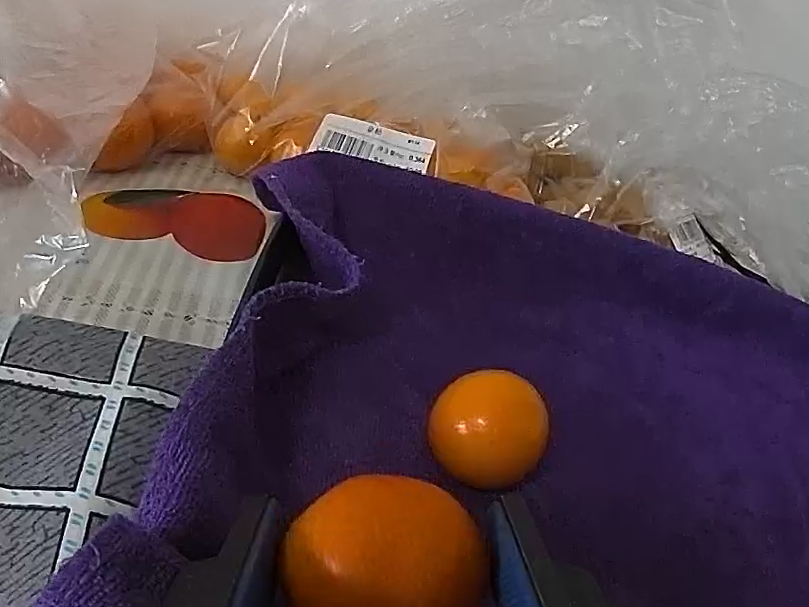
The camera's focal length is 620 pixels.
Horizontal move in the image needed to bring the purple towel seen at (x=712, y=411) to the smaller orange seen at (x=490, y=416): left.
Pushing the large orange seen at (x=384, y=565) to the smaller orange seen at (x=490, y=416) moves it, in depth from the camera, farther
In this shot, the vertical image direction of the large orange seen at (x=384, y=565) with respect to the purple towel seen at (x=712, y=411) is down.
If the purple towel seen at (x=712, y=411) were picked up and set down at the large orange seen at (x=384, y=565), it would have traveled across the image to the left.
Toward the large orange seen at (x=384, y=565), the smaller orange seen at (x=490, y=416) must move in the image in this vertical direction: down.
depth from camera, the large orange seen at (x=384, y=565) vs the purple towel seen at (x=712, y=411): closer
